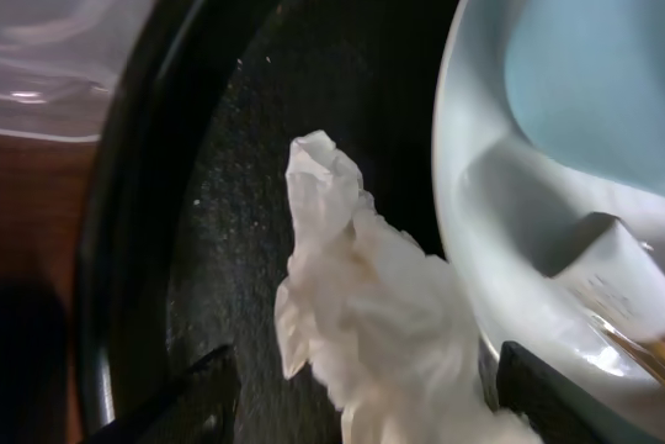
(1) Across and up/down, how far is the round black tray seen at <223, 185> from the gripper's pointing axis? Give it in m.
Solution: left: 0.043 m; up: 0.030 m
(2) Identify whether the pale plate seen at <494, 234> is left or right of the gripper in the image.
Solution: right
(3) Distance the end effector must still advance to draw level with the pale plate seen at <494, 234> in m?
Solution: 0.034 m
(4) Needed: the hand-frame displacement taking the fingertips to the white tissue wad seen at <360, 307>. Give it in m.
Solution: left: 0.002 m; up: 0.018 m; back: 0.001 m
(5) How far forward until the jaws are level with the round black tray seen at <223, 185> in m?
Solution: 0.039 m
